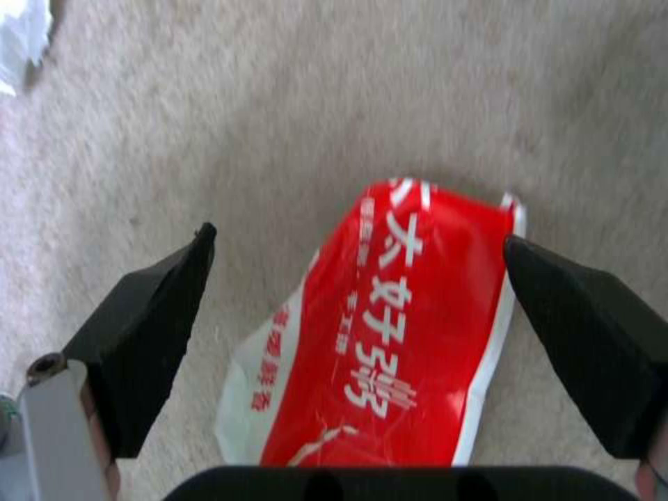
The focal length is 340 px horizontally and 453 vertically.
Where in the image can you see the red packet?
(390, 334)

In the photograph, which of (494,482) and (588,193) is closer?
(494,482)

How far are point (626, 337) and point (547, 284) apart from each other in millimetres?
26

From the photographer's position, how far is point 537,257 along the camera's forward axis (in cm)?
10.3

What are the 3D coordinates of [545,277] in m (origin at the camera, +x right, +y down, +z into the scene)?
(0.062, 0.006, 0.099)

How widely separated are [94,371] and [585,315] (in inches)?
4.46

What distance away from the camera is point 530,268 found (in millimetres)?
106

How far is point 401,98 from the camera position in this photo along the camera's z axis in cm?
17.6

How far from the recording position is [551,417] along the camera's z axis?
0.147 meters

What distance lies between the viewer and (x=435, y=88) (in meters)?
0.170

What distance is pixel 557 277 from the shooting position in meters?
0.094

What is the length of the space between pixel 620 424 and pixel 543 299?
31 mm

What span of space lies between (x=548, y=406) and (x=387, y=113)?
128 mm

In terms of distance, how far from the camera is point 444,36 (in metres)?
0.168

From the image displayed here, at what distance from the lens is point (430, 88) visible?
170mm

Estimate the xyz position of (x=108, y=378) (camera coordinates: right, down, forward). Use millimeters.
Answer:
(-47, 20, 71)
